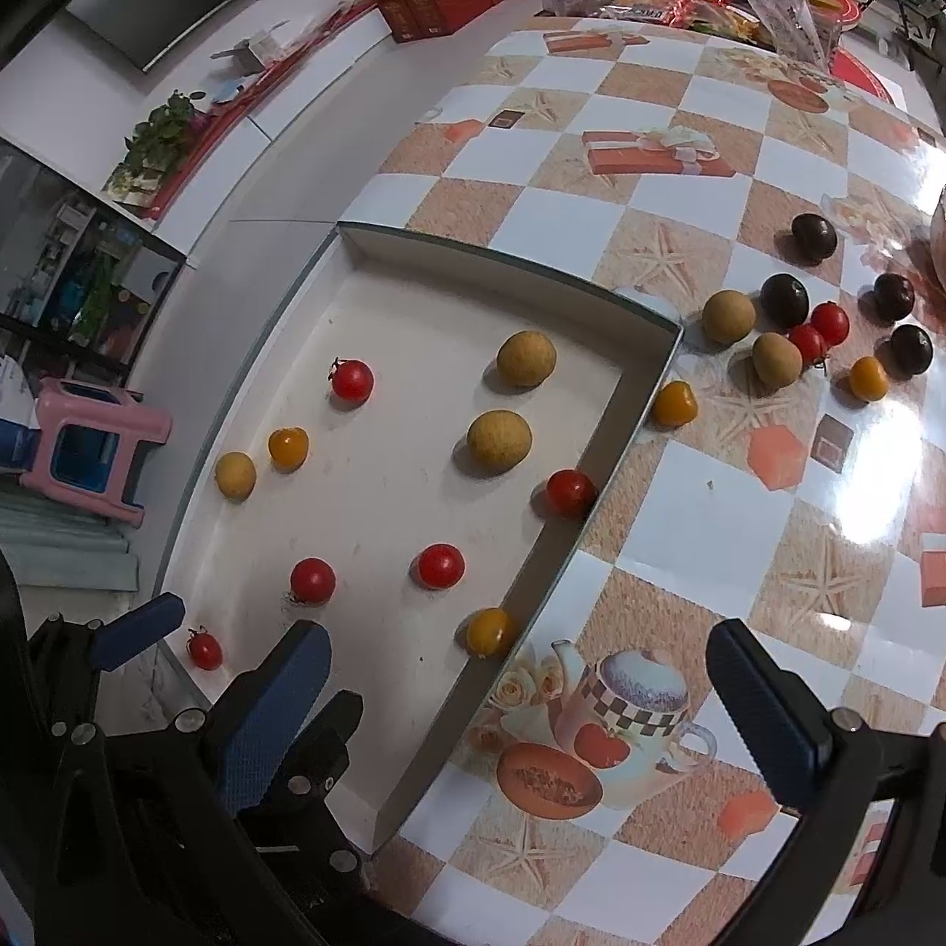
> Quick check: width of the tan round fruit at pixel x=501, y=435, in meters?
0.027 m or so.
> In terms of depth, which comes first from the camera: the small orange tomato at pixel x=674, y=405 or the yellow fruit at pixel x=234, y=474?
The small orange tomato sits closer.
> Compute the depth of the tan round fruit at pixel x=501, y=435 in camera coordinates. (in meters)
About 0.186 m from the camera.
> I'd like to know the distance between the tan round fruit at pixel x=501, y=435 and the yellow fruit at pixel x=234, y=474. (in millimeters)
It comes to 162 mm.
